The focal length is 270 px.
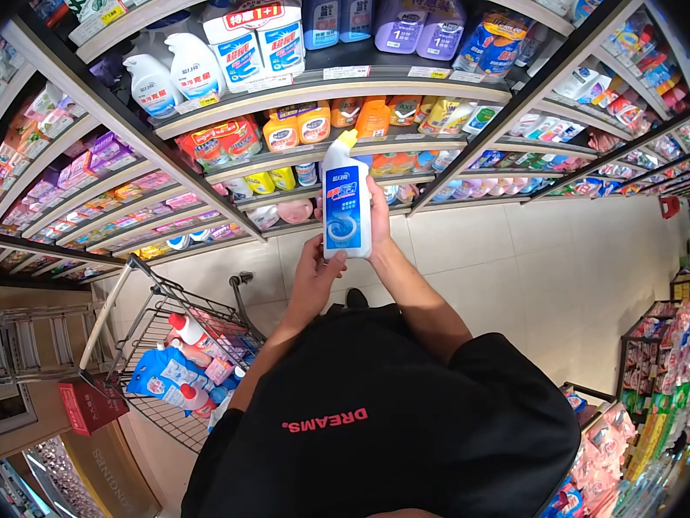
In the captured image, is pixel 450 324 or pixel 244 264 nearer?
pixel 450 324

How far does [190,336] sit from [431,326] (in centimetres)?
70.8

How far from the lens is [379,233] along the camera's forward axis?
1.450 ft

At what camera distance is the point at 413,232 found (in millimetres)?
1651

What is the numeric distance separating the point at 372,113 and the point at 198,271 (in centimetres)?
137.8

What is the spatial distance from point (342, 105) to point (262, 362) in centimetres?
67.9

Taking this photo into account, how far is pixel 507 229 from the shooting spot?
67.00 inches

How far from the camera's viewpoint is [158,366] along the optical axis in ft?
2.216

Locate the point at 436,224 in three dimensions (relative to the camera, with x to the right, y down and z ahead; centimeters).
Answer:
(60.9, -23.2, 168.4)

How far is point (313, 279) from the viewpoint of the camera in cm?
41.0

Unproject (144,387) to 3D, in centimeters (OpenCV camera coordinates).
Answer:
(-70.1, 44.7, 65.3)

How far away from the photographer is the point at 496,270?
1683 mm

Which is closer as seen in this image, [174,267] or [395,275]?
[395,275]

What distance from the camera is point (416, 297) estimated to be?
0.432 m

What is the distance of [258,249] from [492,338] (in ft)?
4.699

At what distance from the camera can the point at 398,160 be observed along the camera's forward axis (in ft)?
3.197

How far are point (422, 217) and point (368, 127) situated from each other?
105.3 cm

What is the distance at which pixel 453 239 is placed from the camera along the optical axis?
1695 mm

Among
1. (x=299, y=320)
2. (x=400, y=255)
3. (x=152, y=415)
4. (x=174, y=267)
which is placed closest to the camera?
(x=299, y=320)

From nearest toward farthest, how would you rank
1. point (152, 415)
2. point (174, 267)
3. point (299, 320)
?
point (299, 320), point (152, 415), point (174, 267)

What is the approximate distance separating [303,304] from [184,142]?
52.0cm

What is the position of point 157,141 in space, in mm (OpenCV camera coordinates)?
(-399, -256, 423)

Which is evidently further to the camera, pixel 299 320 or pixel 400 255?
pixel 400 255
